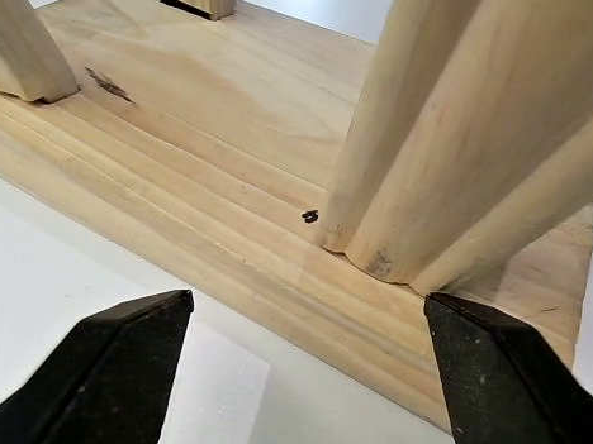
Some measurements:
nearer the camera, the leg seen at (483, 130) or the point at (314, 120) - the leg seen at (483, 130)
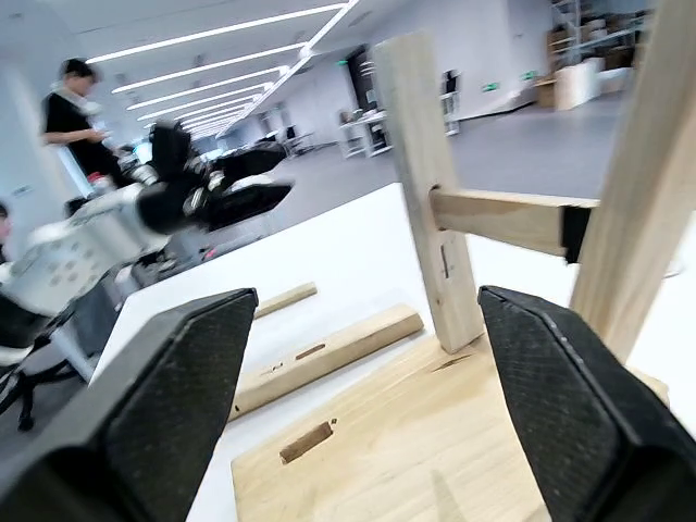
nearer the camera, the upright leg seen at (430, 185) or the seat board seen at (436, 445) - the seat board
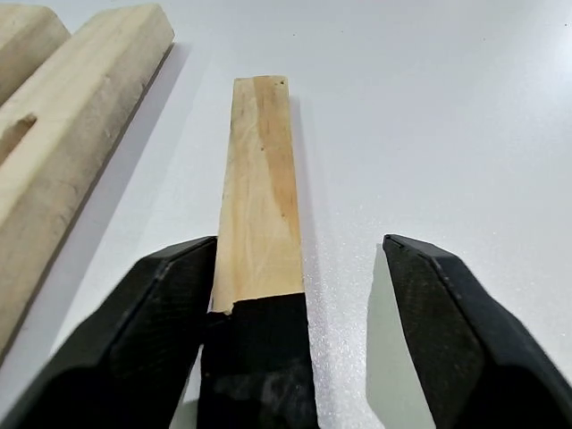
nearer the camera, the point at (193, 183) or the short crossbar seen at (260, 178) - the short crossbar seen at (260, 178)
